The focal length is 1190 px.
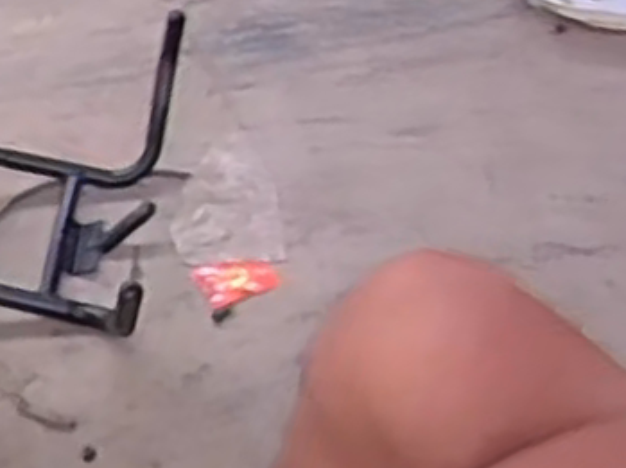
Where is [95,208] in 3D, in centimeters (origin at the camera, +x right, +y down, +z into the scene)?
(-20.6, -2.4, 113.5)

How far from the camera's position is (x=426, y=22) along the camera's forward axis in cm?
137.5

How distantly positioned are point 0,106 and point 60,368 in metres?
0.329

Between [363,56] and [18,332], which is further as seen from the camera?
[363,56]

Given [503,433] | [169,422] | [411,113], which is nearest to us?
[503,433]

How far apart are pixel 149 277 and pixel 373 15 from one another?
1.499 ft

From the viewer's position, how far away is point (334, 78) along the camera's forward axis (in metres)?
1.302

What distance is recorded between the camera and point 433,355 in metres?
0.495

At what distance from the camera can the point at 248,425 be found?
0.994m

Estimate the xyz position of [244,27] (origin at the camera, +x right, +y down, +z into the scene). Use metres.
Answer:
(-0.079, -0.238, 1.363)

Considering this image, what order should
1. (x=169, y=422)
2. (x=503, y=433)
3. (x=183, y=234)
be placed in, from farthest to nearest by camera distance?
(x=183, y=234) > (x=169, y=422) > (x=503, y=433)

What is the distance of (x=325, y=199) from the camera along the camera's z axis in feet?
3.825

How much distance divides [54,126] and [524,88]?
51.4cm

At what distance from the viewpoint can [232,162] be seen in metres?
1.195

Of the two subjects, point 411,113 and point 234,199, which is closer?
point 234,199

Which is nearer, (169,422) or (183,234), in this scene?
(169,422)

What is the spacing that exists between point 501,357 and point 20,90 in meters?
0.857

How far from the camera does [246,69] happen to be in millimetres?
1307

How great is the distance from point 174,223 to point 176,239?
0.73 inches

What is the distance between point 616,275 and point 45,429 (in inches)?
21.02

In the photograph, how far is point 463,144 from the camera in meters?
1.251

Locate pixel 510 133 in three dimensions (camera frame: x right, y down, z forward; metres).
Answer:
(0.209, -0.106, 1.252)

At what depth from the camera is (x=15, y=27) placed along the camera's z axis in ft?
4.396
